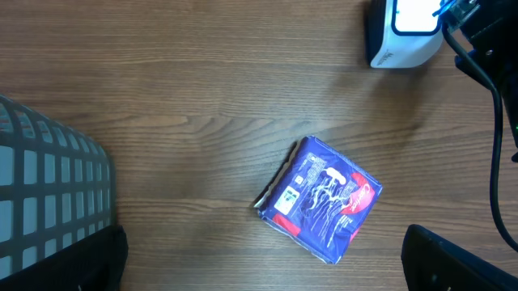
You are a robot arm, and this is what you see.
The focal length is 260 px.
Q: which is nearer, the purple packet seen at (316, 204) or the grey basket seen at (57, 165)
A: The nearer one is the grey basket.
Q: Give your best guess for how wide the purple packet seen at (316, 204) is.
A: Maybe 12.4 cm.
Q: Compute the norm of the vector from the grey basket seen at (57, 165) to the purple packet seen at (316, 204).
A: The distance is about 27.9 cm.
